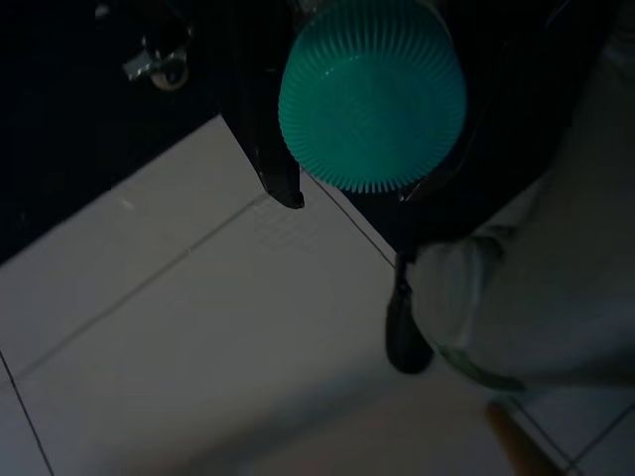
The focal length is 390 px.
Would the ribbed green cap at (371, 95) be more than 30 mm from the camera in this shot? Yes
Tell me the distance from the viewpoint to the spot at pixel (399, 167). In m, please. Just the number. 0.07
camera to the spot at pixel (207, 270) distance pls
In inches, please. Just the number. 26
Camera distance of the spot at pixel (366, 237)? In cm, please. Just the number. 66
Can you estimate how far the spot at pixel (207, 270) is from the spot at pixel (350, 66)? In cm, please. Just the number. 64
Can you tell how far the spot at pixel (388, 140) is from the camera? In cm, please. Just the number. 7
